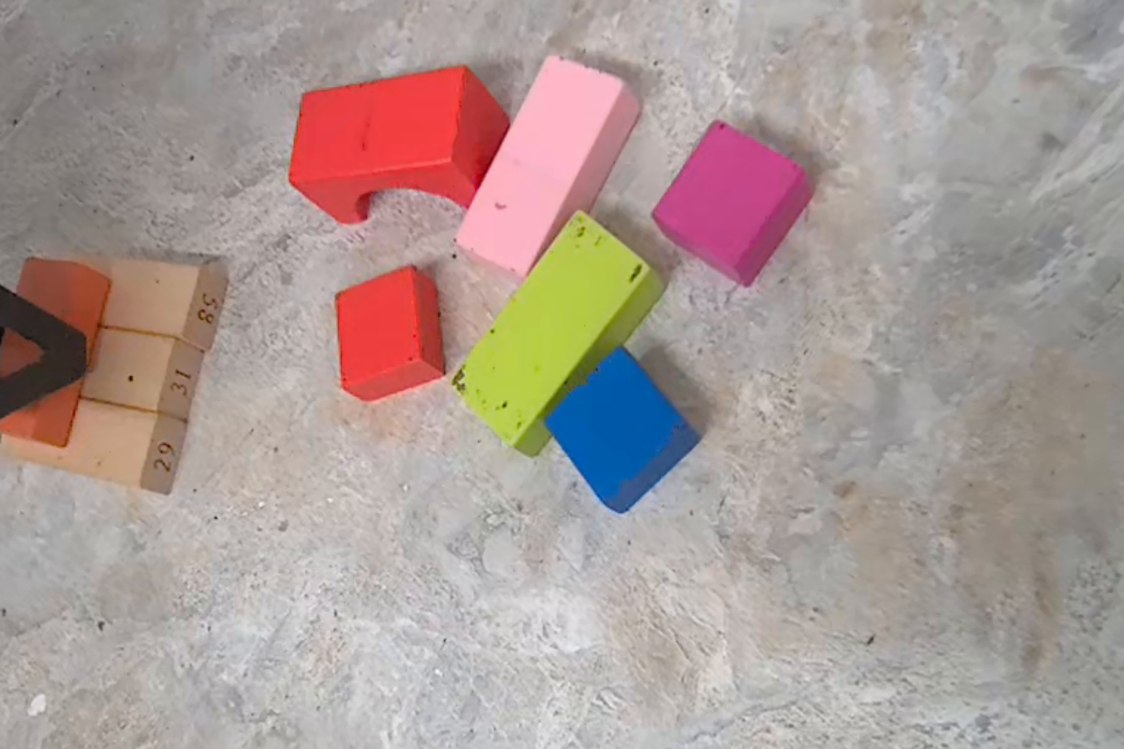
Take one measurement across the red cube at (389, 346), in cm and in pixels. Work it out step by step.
Actual size: about 3.4 cm
Opposite edges: (380, 278), (396, 392)
Size in pixels = sqrt((396 - 380)^2 + (392 - 278)^2) = 115 px
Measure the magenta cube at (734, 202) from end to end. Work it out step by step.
Actual size: about 3.2 cm
Opposite edges: (683, 168), (784, 235)
Size in pixels = sqrt((784 - 683)^2 + (235 - 168)^2) = 121 px
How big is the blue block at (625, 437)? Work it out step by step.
Actual size: about 3.2 cm
Opposite edges: (579, 387), (662, 476)
Size in pixels = sqrt((662 - 579)^2 + (476 - 387)^2) = 122 px
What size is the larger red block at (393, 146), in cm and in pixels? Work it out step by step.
Actual size: about 7.0 cm
Opposite edges: (291, 163), (507, 129)
Size in pixels = sqrt((507 - 291)^2 + (163 - 129)^2) = 219 px
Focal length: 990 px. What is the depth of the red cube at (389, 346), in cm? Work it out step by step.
Depth = focal length * actual size / size in pixels = 990 * 3.4 / 115 = 29.3 cm
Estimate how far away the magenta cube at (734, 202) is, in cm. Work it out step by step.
Depth = focal length * actual size / size in pixels = 990 * 3.2 / 121 = 26.2 cm
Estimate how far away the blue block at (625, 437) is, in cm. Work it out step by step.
Depth = focal length * actual size / size in pixels = 990 * 3.2 / 122 = 26.0 cm
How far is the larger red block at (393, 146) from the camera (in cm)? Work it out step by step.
Depth = focal length * actual size / size in pixels = 990 * 7.0 / 219 = 31.6 cm
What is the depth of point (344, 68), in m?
0.354
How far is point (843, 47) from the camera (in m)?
0.275
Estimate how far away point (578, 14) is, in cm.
31.4
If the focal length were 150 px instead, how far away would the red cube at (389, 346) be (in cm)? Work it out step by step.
Depth = focal length * actual size / size in pixels = 150 * 3.4 / 115 = 4.4 cm
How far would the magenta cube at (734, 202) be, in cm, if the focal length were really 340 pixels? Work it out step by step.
Depth = focal length * actual size / size in pixels = 340 * 3.2 / 121 = 9.0 cm
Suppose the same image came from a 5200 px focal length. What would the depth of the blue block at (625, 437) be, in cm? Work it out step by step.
Depth = focal length * actual size / size in pixels = 5200 * 3.2 / 122 = 136.4 cm
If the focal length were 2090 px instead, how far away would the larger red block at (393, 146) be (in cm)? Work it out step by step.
Depth = focal length * actual size / size in pixels = 2090 * 7.0 / 219 = 66.8 cm
